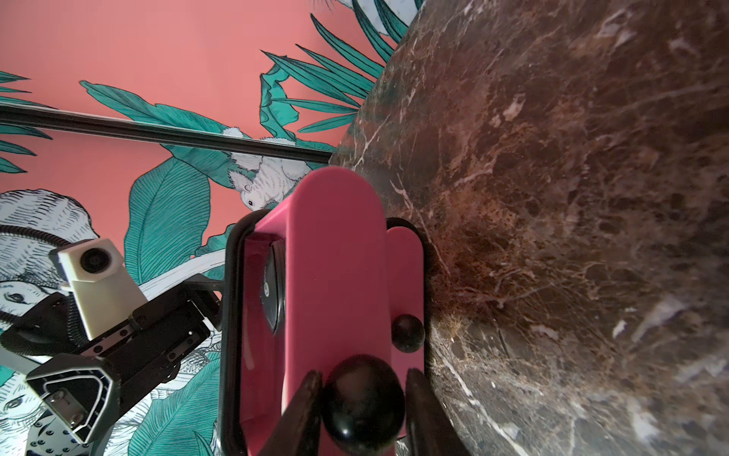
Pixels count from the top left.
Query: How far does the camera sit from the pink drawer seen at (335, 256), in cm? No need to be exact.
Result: Approximately 10 centimetres.
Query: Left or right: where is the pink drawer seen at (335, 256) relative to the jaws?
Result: Left.
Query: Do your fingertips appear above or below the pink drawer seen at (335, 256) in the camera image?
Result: Below.
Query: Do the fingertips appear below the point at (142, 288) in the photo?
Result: Yes.
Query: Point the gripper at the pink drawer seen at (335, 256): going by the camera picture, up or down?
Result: Up.
